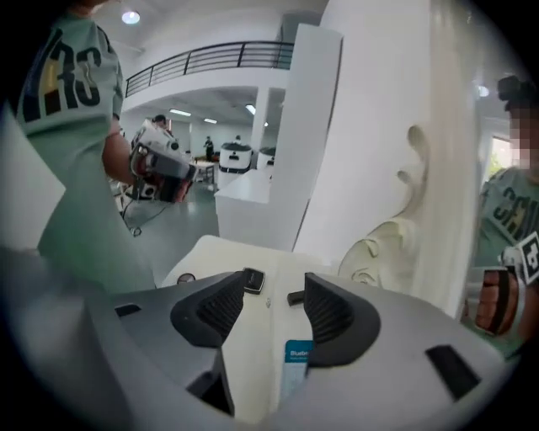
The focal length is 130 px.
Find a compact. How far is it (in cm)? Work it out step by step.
Pixel: (253, 280)
Edge pixels: (254, 268), (254, 294)
Size in pixels = 294 - 268 = 26 px
Physical size ≈ 6.8 cm
Distance = focal length × physical size / size in pixels = 130 × 6.8 / 26 = 34.0 cm
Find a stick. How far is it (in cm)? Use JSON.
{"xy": [296, 298], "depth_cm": 20.8}
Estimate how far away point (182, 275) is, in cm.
29.3
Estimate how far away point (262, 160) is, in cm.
196.6
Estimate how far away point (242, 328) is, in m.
0.22
